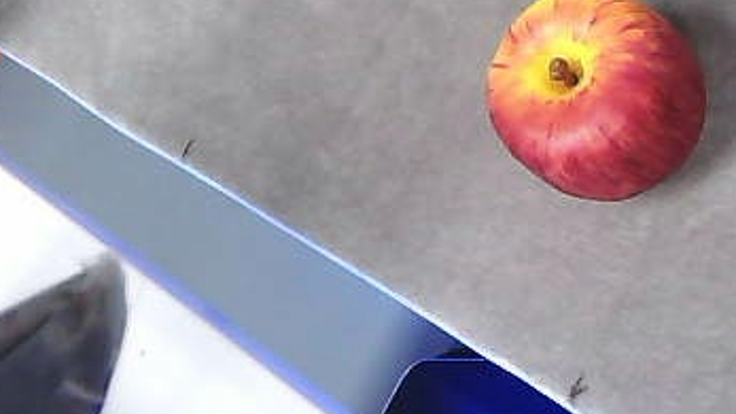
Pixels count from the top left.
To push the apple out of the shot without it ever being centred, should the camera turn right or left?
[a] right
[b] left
b
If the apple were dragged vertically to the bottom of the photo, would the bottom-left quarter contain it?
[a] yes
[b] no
b
